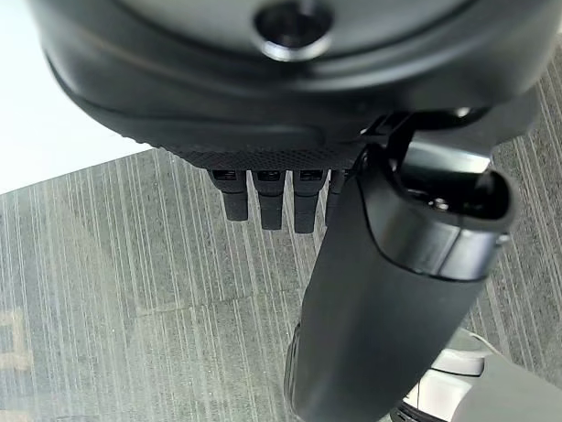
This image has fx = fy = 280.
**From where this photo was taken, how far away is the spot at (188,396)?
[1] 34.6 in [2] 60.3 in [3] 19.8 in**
[3]

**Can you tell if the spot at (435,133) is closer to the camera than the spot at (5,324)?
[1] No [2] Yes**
[2]

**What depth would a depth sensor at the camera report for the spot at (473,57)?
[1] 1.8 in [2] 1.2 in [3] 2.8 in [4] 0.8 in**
[1]

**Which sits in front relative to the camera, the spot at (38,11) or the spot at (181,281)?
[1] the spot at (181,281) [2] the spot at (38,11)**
[2]

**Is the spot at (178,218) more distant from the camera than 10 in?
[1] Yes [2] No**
[1]

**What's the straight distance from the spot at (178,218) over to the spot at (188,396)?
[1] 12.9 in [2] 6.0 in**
[1]

